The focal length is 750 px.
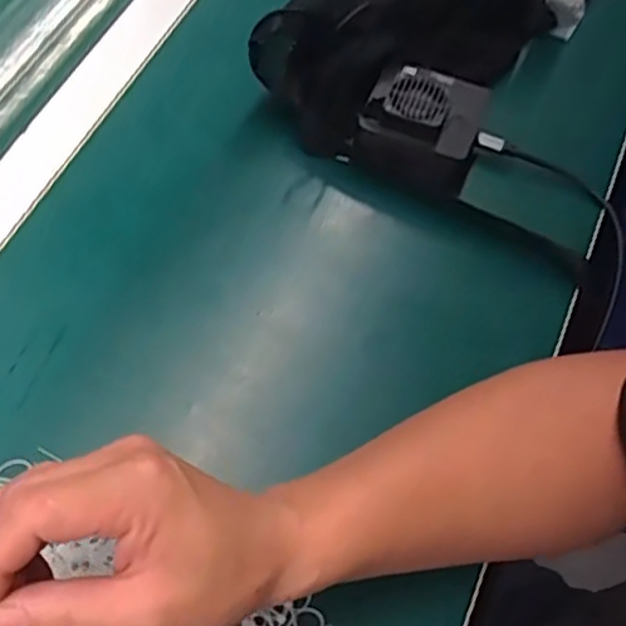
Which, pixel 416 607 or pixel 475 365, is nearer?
pixel 416 607

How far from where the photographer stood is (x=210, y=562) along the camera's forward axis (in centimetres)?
27.4

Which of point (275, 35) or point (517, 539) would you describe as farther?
point (275, 35)

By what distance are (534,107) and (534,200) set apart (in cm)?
15.2

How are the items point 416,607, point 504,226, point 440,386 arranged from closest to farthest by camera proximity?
point 416,607 → point 440,386 → point 504,226

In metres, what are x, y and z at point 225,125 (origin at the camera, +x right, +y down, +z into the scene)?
(-0.059, -0.123, 0.506)

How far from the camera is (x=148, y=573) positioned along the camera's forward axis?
264mm

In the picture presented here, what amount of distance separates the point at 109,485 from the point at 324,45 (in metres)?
0.34

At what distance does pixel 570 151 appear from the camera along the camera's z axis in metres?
0.71

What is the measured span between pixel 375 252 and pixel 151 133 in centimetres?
16.6

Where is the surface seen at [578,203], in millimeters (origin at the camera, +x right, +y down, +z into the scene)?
(177, -72, 529)

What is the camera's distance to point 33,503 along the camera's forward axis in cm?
25.2

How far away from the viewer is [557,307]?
18.68 inches

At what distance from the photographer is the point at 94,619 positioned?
0.848 feet

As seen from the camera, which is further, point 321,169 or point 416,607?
point 321,169

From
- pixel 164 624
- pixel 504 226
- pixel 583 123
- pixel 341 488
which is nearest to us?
pixel 164 624

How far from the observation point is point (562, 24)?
0.60 meters

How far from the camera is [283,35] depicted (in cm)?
49.7

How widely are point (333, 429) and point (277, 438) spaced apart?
0.03 meters

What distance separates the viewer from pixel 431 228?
19.89 inches

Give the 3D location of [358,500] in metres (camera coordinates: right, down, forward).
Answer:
(0.020, 0.084, 0.327)

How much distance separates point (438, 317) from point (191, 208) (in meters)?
0.17

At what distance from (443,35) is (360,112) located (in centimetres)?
9.3
